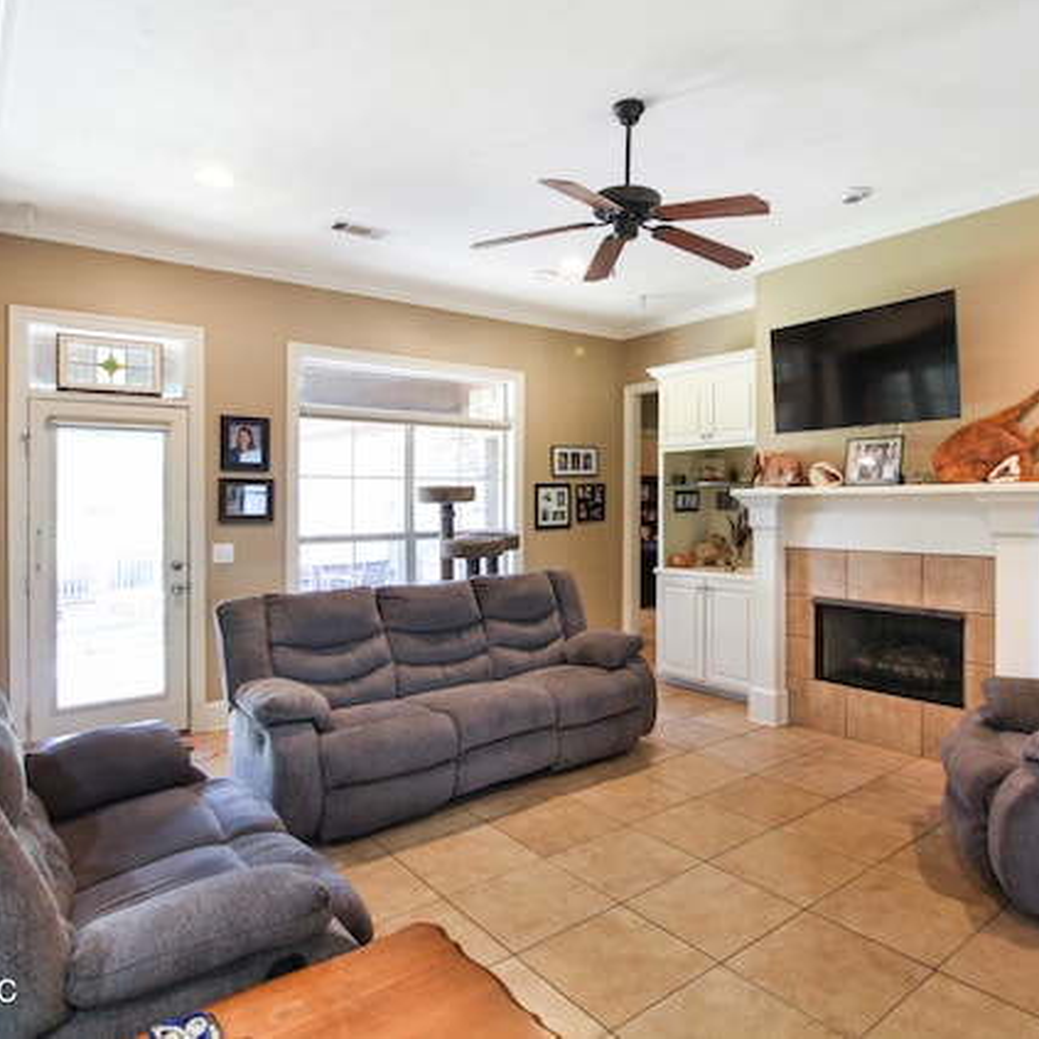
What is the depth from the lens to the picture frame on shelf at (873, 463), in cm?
439.5
